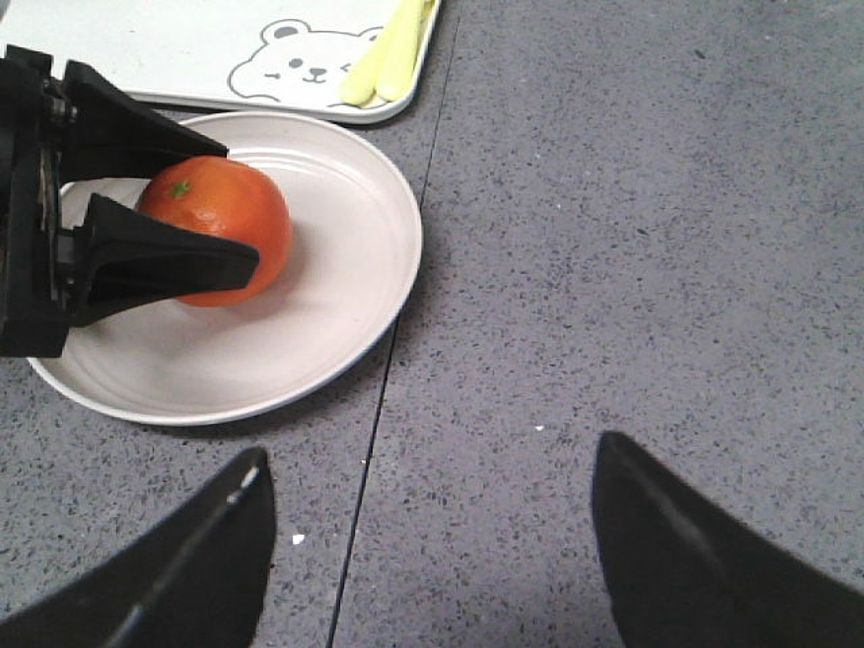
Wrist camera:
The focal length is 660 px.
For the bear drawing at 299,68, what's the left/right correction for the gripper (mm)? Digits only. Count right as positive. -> -93
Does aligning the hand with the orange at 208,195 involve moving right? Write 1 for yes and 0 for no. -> 0
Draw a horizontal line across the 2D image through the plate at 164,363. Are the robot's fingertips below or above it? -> below
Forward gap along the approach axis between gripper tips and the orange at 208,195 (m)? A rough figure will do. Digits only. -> 0.19
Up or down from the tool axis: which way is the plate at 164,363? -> down
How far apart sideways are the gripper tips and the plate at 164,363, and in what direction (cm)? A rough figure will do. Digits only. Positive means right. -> -13
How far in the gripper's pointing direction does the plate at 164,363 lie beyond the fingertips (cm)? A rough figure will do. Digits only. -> 19
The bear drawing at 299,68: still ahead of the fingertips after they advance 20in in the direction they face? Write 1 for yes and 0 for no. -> 0
